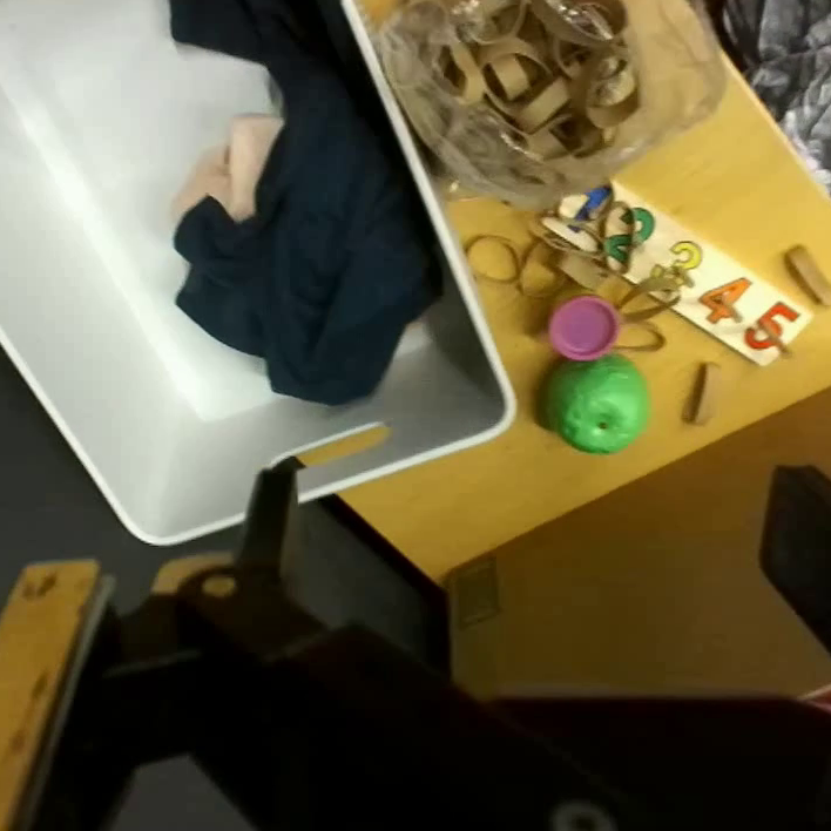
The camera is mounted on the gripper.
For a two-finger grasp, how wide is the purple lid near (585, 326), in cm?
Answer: I'd estimate 5.2 cm.
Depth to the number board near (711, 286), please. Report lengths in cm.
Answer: It's 65.6 cm away.
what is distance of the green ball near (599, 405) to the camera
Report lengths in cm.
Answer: Close to 64.1 cm.
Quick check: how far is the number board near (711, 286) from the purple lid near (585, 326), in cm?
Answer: That's roughly 11.0 cm.
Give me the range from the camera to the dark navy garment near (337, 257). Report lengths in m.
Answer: Close to 0.529 m.
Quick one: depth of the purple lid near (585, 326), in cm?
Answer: It's roughly 63.1 cm from the lens.
